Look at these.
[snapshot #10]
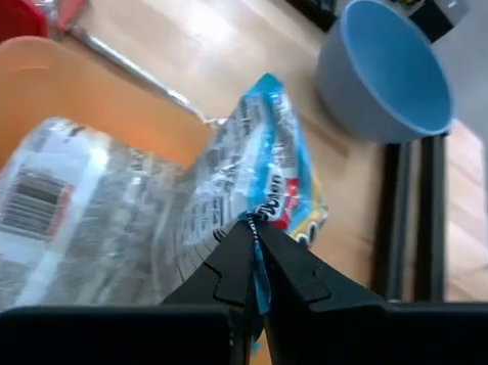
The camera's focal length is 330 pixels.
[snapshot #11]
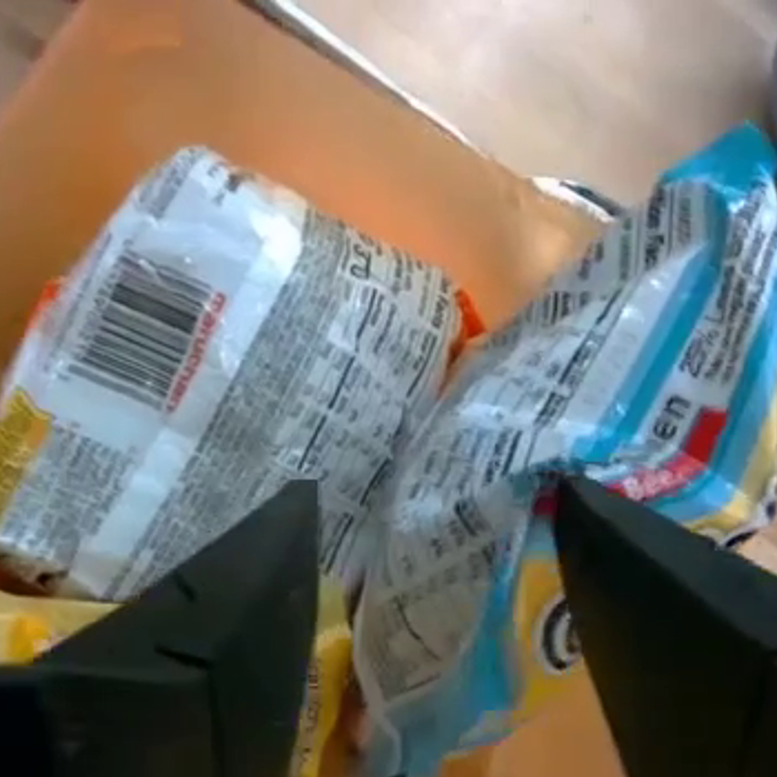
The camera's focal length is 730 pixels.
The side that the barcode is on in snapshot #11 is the left.
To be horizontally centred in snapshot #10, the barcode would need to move right.
